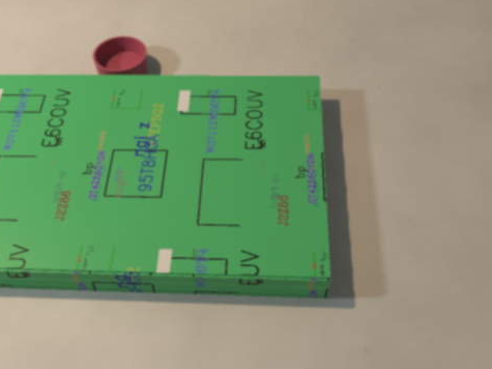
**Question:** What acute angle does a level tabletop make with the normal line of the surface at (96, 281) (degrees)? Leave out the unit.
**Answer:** 0

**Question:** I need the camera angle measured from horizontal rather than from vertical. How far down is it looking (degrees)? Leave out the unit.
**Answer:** 50

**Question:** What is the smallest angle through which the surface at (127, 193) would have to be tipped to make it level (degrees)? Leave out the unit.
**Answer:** 0

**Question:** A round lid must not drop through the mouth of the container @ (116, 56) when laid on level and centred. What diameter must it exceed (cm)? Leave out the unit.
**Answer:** 2.8

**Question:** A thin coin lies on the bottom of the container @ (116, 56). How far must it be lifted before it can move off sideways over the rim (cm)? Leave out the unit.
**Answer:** 0.9

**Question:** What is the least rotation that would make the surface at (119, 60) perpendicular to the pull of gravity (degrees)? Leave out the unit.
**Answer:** 0

